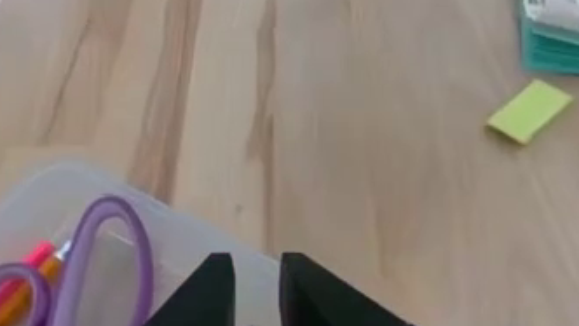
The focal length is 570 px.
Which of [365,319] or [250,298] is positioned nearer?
[365,319]

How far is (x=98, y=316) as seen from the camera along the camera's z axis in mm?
223

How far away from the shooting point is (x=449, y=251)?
0.25m

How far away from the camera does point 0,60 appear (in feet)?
1.05

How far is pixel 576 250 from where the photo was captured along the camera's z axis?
25.7cm

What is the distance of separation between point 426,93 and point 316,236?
4.28 inches

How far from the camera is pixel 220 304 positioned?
8.0 centimetres

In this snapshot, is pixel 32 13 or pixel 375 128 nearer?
pixel 375 128

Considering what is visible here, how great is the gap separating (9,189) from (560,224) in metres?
0.26

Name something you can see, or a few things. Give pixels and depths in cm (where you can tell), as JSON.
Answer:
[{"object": "clear plastic bin", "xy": [75, 201]}, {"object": "purple-handled scissors", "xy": [67, 295], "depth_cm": 22.1}]

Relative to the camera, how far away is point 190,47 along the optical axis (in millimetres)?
332

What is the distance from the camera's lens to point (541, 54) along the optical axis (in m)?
0.33

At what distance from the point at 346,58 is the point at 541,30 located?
104 millimetres

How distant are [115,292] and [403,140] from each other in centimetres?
15.7

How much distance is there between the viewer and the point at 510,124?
29.4cm

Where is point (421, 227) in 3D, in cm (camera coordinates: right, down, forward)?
(5.7, 2.9, 26.0)

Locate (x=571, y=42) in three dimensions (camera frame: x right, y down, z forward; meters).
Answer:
(0.145, -0.063, 0.323)

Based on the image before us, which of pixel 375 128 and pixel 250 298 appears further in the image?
pixel 375 128
